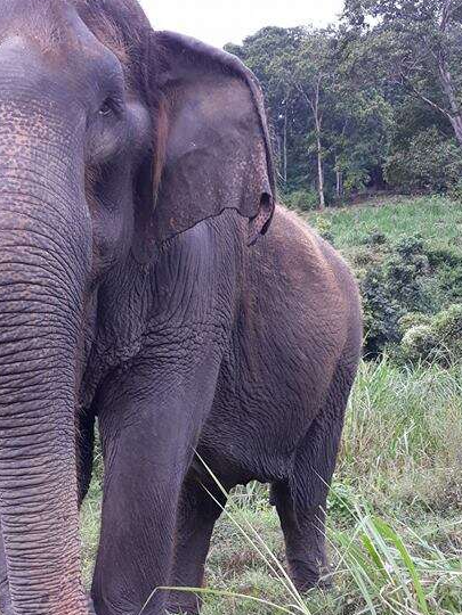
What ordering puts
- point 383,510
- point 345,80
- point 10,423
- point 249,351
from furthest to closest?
1. point 345,80
2. point 383,510
3. point 249,351
4. point 10,423

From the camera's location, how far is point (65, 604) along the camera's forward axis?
2389mm

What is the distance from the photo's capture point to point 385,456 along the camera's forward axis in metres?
8.12

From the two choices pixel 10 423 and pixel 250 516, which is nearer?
pixel 10 423

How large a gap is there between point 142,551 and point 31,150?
4.82 feet

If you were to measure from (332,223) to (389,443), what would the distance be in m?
31.8

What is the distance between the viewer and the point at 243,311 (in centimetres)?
388

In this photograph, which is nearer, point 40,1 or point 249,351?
point 40,1

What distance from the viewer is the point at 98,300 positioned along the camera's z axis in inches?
119

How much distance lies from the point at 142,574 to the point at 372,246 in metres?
27.9

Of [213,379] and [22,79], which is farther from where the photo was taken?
[213,379]

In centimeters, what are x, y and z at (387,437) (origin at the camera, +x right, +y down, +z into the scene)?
(148, 124, 845)

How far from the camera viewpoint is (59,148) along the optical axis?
94.9 inches

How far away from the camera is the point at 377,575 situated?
2.79m

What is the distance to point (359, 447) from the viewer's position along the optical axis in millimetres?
8364

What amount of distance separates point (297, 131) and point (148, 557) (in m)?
45.4

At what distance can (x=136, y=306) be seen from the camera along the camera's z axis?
311cm

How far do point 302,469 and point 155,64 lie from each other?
8.60 ft

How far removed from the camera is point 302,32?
4539 centimetres

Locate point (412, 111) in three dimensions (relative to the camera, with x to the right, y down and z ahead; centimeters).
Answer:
(496, -541, 2453)

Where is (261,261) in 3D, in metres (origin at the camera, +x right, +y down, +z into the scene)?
(0.14, -0.21, 4.08)

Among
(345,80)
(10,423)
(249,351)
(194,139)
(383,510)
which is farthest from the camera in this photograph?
(345,80)

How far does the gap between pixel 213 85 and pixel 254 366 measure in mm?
1452
